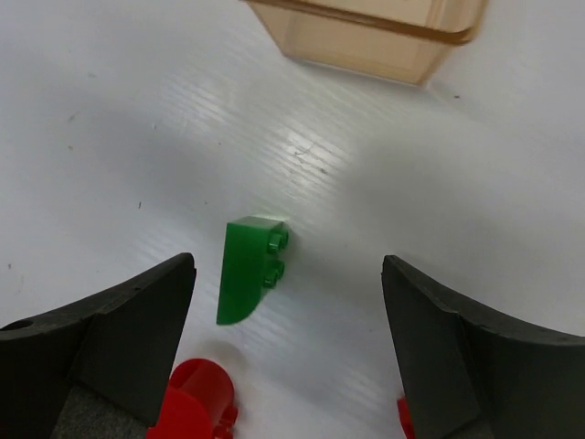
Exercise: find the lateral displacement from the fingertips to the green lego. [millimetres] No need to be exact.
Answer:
That's 15 mm to the left.
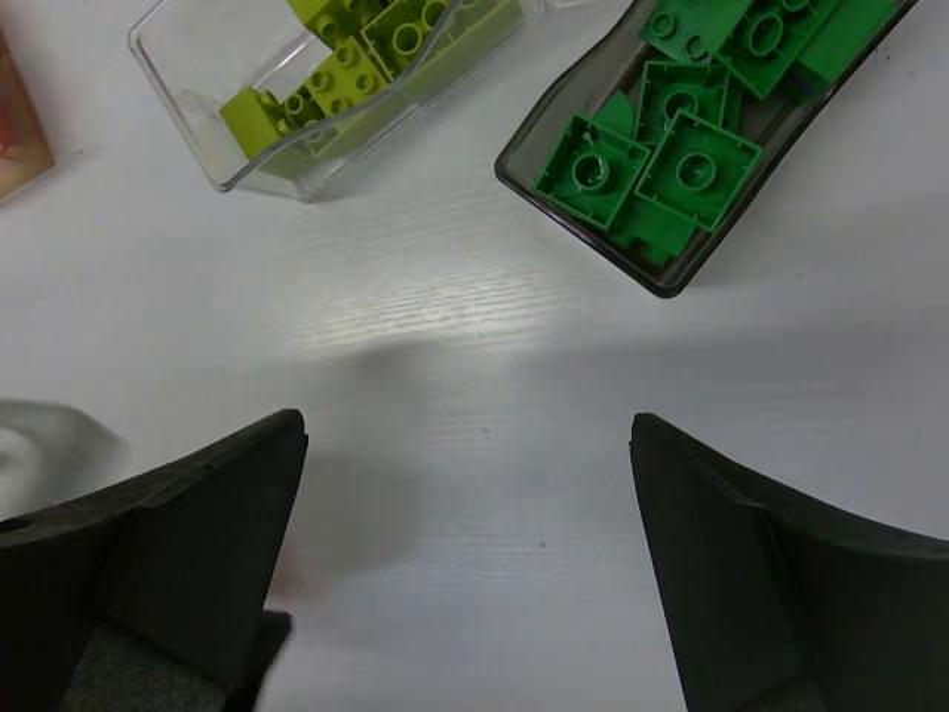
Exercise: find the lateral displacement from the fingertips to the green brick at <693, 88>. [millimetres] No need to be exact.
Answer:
That's 84 mm to the right.
